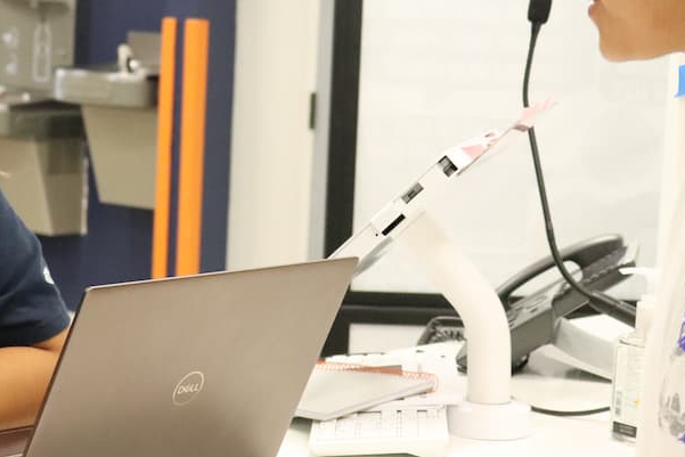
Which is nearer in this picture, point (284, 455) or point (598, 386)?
point (284, 455)

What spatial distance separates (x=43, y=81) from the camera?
228 inches

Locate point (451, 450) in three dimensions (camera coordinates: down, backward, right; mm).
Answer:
(282, -2121, 138)

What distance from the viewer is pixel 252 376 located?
5.95 ft

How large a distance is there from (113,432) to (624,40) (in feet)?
2.24

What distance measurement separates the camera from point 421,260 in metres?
2.17

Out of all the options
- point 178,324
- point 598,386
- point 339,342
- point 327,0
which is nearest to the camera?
point 178,324

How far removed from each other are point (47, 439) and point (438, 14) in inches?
93.5

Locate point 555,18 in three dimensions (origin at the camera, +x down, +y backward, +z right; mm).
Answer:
(-494, -3922, 499)

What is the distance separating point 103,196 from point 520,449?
3.50 m

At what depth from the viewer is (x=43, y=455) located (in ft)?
5.38

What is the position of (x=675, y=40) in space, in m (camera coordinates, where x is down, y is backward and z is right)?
(-0.14, -1.28, 0.25)

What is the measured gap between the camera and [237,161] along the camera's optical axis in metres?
5.22

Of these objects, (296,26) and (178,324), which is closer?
(178,324)

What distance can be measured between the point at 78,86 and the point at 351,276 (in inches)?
140

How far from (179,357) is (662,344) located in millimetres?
571

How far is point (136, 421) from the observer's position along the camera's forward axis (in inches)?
67.0

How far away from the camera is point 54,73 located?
5.74 m

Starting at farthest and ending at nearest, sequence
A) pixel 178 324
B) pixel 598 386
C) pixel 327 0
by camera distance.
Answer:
pixel 327 0 > pixel 598 386 > pixel 178 324

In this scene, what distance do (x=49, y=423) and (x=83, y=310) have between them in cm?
16

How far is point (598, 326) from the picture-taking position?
108 inches

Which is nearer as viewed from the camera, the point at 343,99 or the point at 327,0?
the point at 343,99

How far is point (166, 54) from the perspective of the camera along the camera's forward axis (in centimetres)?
503
